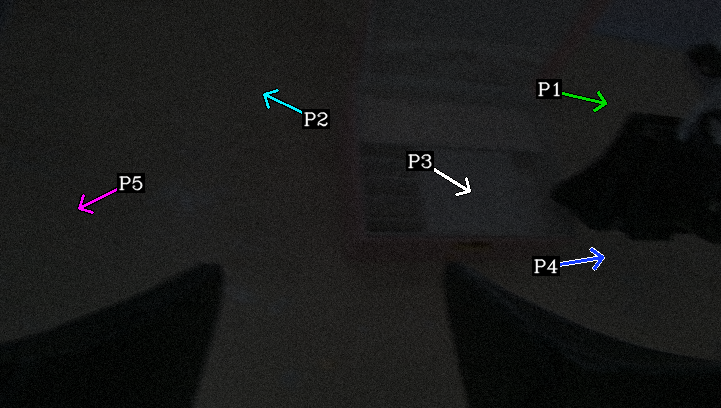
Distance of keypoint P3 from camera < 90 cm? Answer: Yes.
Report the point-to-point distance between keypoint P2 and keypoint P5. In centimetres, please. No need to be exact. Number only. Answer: 23
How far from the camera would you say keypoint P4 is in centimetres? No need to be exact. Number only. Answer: 51
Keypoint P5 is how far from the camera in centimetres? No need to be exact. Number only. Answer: 39
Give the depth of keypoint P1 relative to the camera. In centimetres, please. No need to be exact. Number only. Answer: 62
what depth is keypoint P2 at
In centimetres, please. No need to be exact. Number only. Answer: 48
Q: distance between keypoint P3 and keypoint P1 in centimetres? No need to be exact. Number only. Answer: 37
